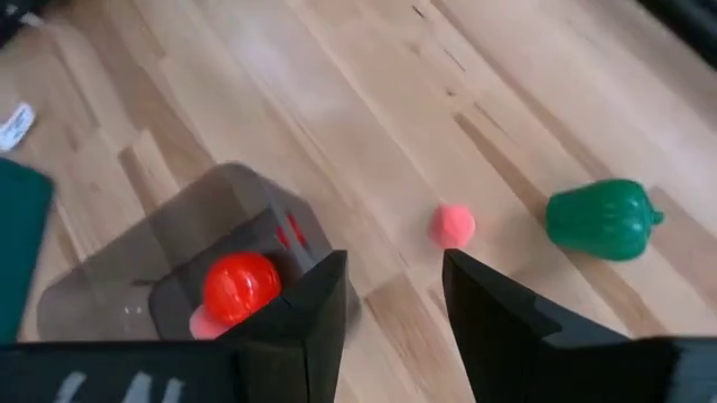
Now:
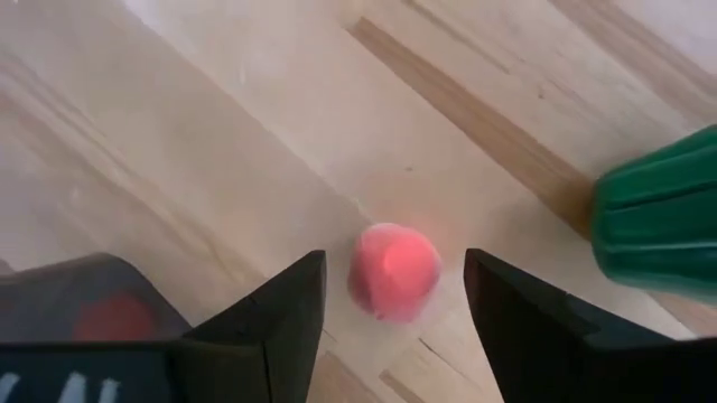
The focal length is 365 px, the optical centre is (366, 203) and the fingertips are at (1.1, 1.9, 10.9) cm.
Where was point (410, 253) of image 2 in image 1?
[462, 217]
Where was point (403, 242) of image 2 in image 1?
[460, 208]
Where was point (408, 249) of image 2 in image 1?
[461, 215]
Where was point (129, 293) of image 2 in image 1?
[304, 223]
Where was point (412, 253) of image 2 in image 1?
[464, 217]
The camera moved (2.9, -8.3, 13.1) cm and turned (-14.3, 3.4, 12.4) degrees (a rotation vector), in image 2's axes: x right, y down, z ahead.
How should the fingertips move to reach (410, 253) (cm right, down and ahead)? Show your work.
Match in image 1: (462, 217)
Lens distortion: small
With the camera's turn undone = (462, 217) rotated by (14.3, -3.4, -12.4) degrees = (432, 107)
Parallax in y = 107 − 253 = -146 px
Pixels from centre = 107 − 203 = -96 px
Depth = (focal length × move down − pixels from centre × move ahead) ÷ parallax = (365 × (-8.3) − (-96) × 13.1) ÷ (-146) = (-3029.5 − (-1257.6)) ÷ (-146) = -1771.9 ÷ (-146) = 12.1 cm
Right of the camera = (x − centre x) × depth ÷ focal length = (410 − 366) × 12.1 ÷ 365 = 1.5 cm
Down from the camera = (y − centre y) × depth ÷ focal length = (253 − 203) × 12.1 ÷ 365 = 1.7 cm
From the fingertips = (right, down, depth) − fingertips = (1.5, 1.7, 12.1) − (1.1, 1.9, 10.9) = (0.4, -0.2, 1.2) cm
Is that point where the fingertips would close? maybe
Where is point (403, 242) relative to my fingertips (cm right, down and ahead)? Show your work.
Match in image 1: (460, 208)
Lens distortion: small
With the camera's turn undone = (460, 208) rotated by (14.3, -3.4, -12.4) degrees = (429, 98)
Parallax in y = 98 − 242 = -144 px
Pixels from centre = 98 − 203 = -105 px
Depth = (focal length × move down − pixels from centre × move ahead) ÷ parallax = (365 × (-8.3) − (-105) × 13.1) ÷ (-144) = (-3029.5 − (-1375.5)) ÷ (-144) = -1654 ÷ (-144) = 11.5 cm
Right of the camera = (x − centre x) × depth ÷ focal length = (403 − 366) × 11.5 ÷ 365 = 1.2 cm
Down from the camera = (y − centre y) × depth ÷ focal length = (242 − 203) × 11.5 ÷ 365 = 1.2 cm
From the fingertips = (right, down, depth) − fingertips = (1.2, 1.2, 11.5) − (1.1, 1.9, 10.9) = (0.1, -0.7, 0.6) cm
Is that point where the fingertips would close? maybe
